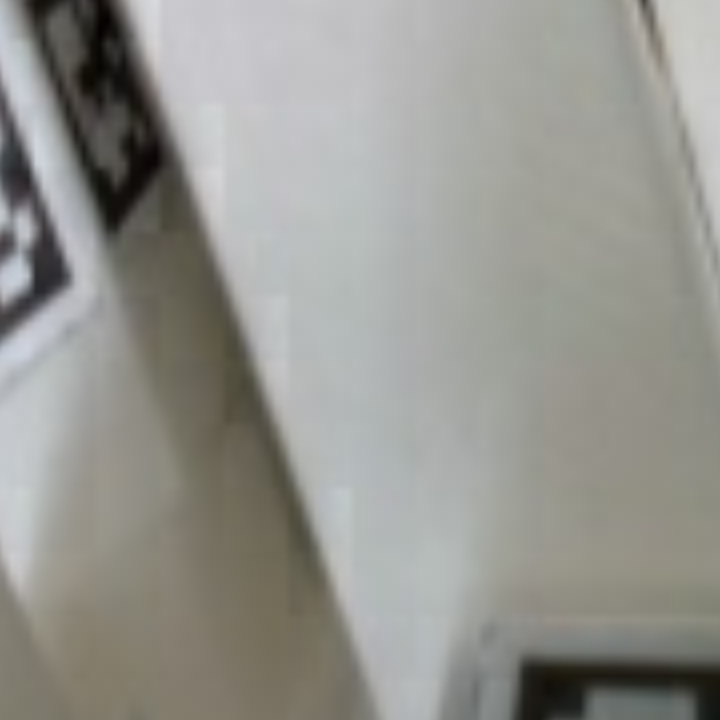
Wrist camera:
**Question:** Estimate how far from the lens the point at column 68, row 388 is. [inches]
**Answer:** 6.9 inches

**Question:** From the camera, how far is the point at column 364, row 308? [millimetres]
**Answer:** 92 millimetres

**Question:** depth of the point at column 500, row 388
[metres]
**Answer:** 0.092 metres

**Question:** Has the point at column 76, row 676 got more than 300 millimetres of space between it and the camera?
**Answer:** No

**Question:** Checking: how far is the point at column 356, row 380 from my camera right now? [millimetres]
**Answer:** 93 millimetres

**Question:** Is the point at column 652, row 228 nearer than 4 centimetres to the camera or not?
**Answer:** No

